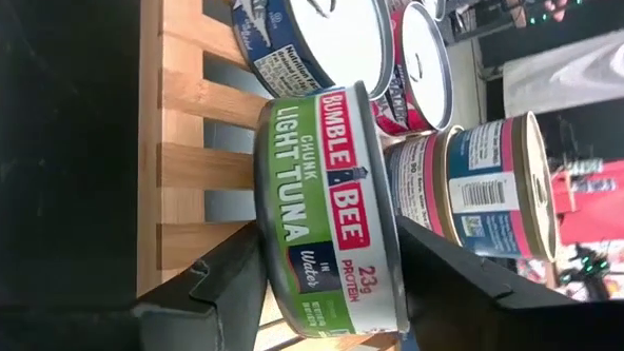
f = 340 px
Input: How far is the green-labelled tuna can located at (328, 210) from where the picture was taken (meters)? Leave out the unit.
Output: 0.08
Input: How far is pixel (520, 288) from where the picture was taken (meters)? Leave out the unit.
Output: 0.06
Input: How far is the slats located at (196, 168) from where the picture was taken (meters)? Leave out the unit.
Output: 0.12
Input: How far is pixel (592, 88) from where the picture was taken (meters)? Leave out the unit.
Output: 3.73
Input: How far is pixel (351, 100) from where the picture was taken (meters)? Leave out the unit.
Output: 0.09
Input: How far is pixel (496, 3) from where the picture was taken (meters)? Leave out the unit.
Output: 2.92
